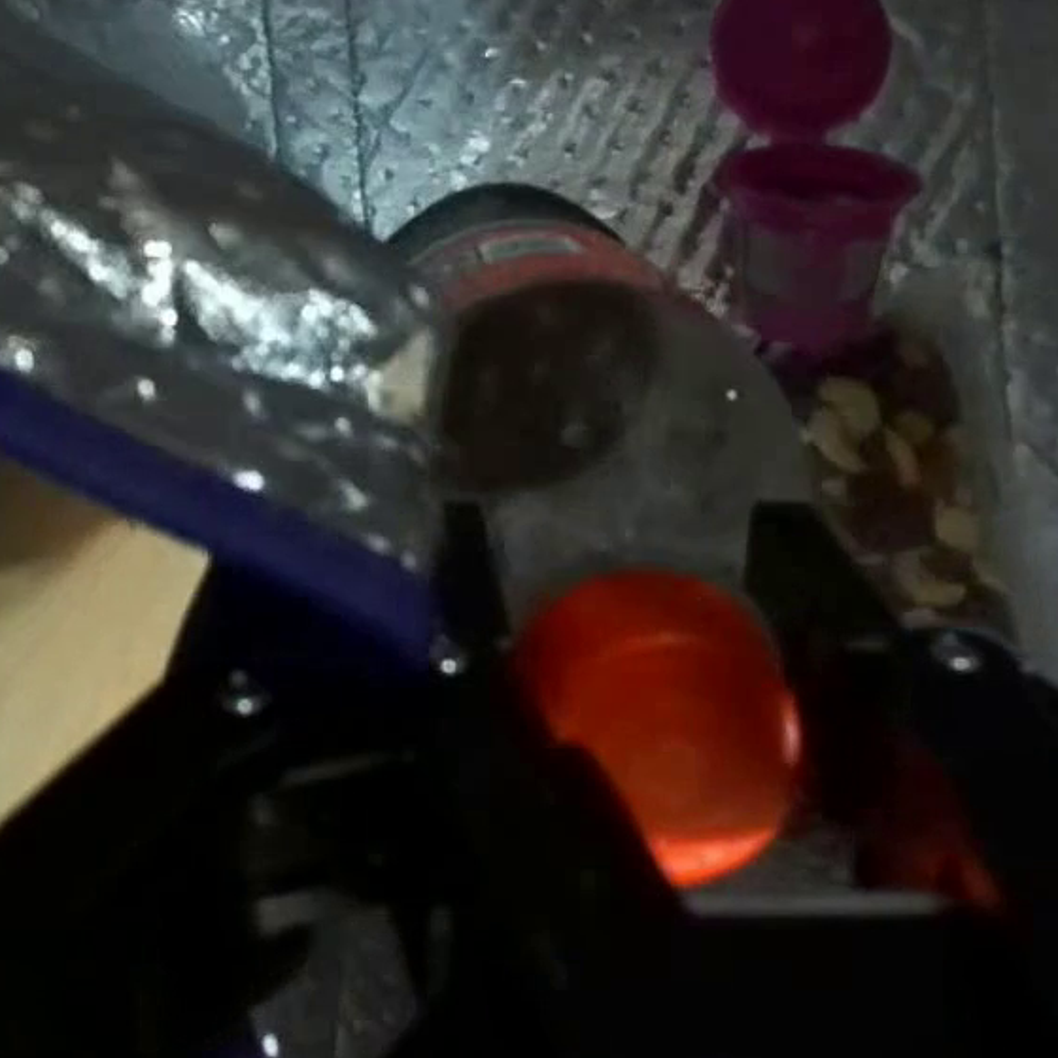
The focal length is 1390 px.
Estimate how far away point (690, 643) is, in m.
0.136
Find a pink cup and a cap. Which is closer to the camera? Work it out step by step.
Pink cup: pixel (817, 199), depth ~ 39.3 cm
Cap: pixel (641, 656), depth ~ 13.6 cm
Comparison: 13.6 < 39.3
Answer: cap
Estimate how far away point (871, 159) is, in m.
0.403
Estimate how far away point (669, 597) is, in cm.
14.0
